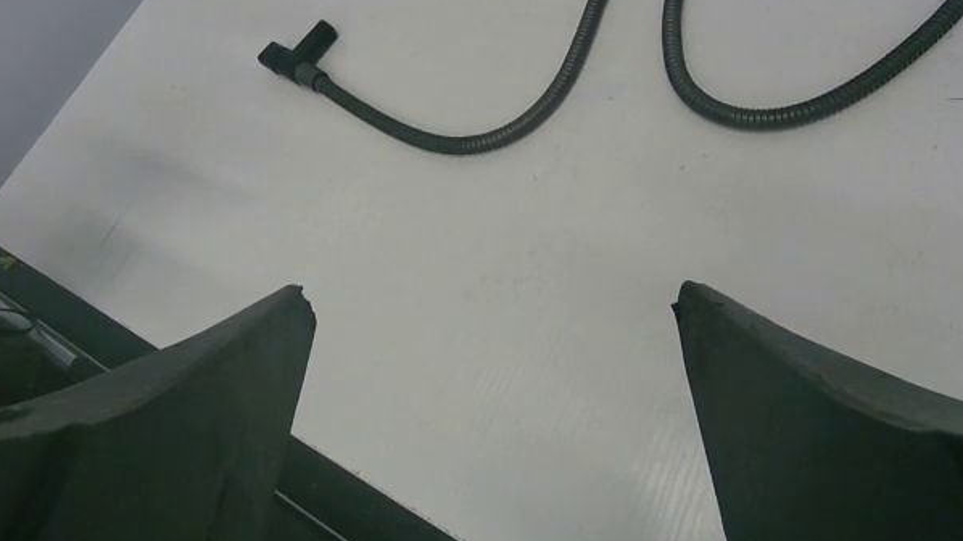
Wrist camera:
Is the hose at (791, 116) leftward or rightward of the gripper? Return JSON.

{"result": "right"}

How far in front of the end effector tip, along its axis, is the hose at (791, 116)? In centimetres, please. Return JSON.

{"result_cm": 20.7}

